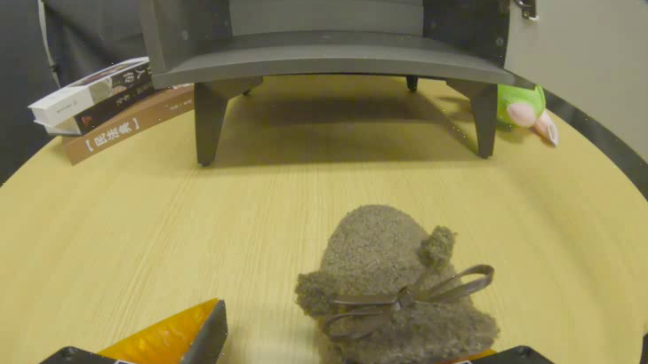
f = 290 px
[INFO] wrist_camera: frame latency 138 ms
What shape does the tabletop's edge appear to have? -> Rounded.
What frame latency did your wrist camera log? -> The logged frame latency was 138 ms.
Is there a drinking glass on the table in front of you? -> No, there isn't.
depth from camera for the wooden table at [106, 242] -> The photo places the wooden table at [106, 242] at a depth of 0.204 m.
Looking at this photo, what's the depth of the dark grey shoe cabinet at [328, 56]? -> From the lens, the dark grey shoe cabinet at [328, 56] is about 0.233 m away.
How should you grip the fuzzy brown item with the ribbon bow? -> Gently, around its soft body, avoiding the bow.
